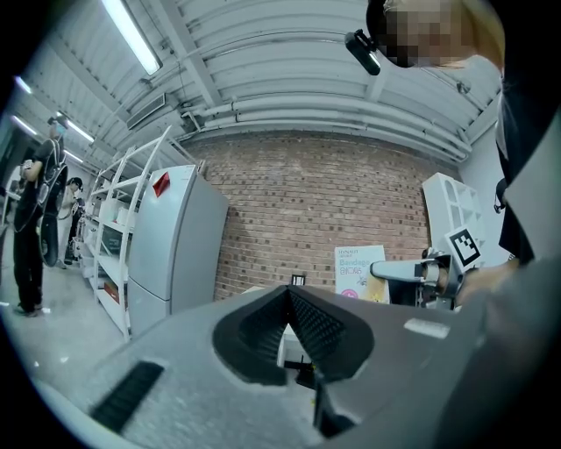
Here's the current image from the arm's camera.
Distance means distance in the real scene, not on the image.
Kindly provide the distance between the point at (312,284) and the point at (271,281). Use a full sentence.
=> Measured point to point, the point at (312,284) and the point at (271,281) are 35.5 cm apart.
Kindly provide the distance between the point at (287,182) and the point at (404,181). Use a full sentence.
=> Measured point to point, the point at (287,182) and the point at (404,181) are 136.4 cm apart.
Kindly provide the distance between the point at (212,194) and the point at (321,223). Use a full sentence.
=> Measured point to point, the point at (212,194) and the point at (321,223) are 95.5 cm apart.
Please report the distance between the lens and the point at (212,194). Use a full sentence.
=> The depth of the point at (212,194) is 96.3 cm.
